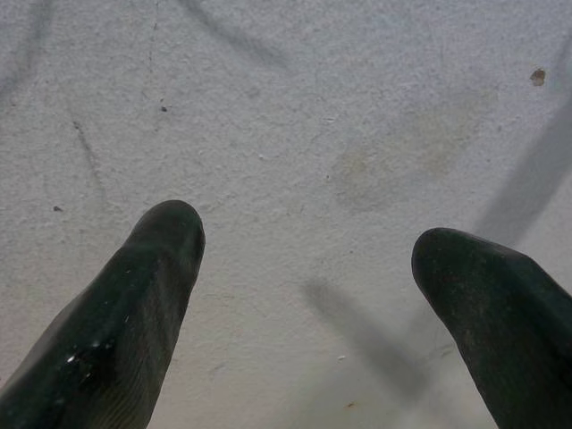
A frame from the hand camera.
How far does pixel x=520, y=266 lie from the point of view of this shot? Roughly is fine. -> 0.07 m or so.
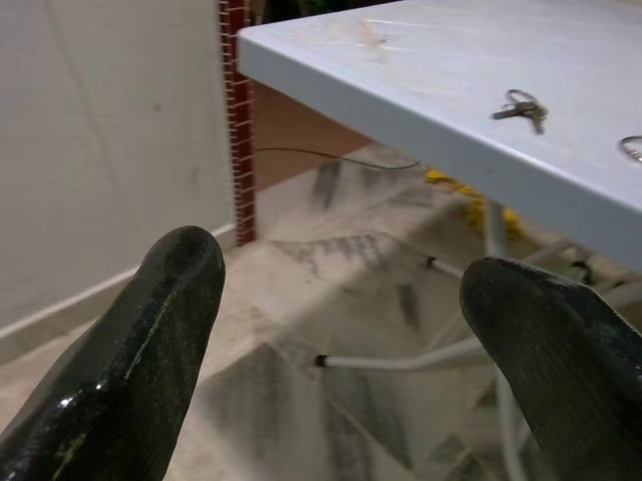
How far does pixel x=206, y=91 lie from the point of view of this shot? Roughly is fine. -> 0.89 m or so.
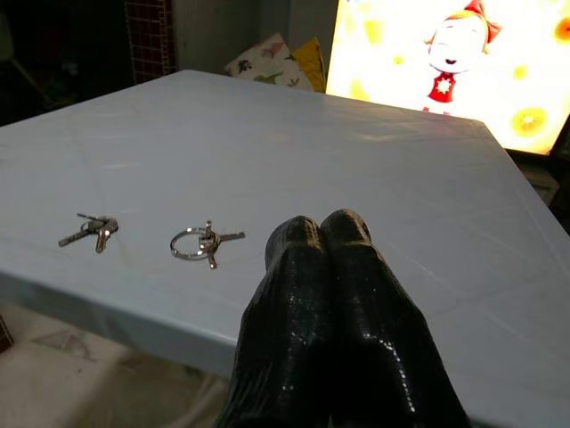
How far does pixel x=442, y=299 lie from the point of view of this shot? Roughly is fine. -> 0.29 m or so.
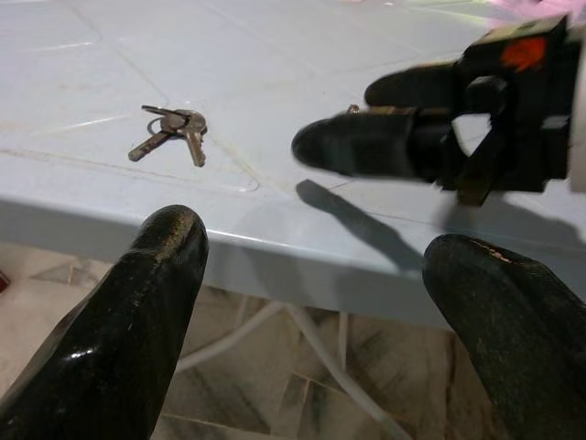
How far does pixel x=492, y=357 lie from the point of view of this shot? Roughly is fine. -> 0.07 m or so.
